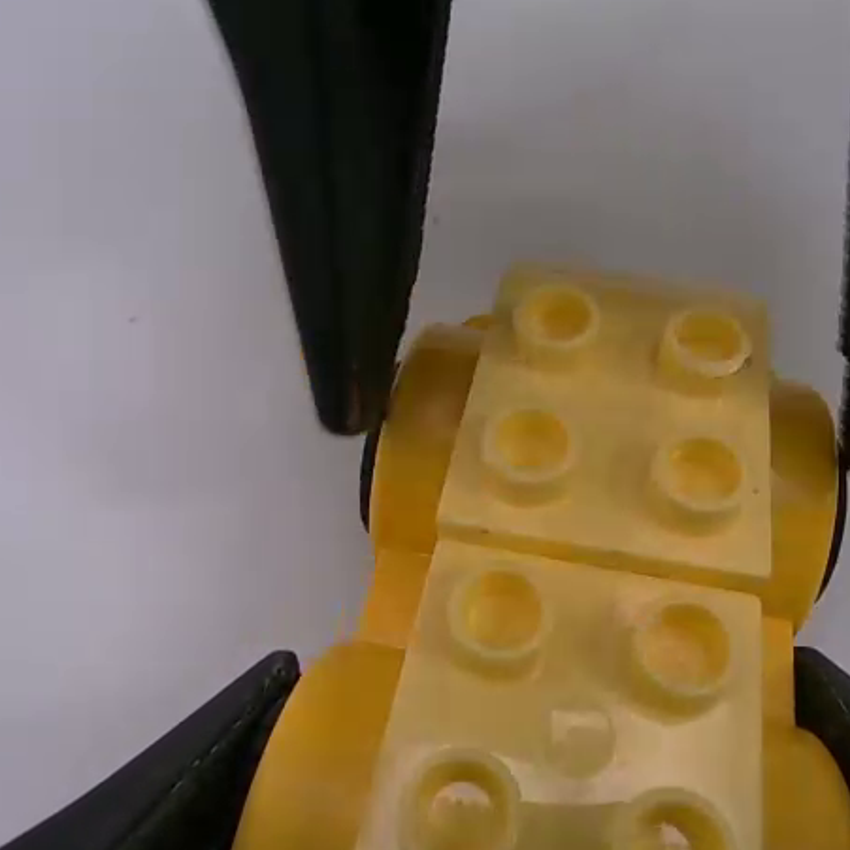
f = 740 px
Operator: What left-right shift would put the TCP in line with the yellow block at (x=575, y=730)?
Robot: Right: 4 millimetres
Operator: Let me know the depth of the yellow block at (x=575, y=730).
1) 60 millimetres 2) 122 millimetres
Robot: 1
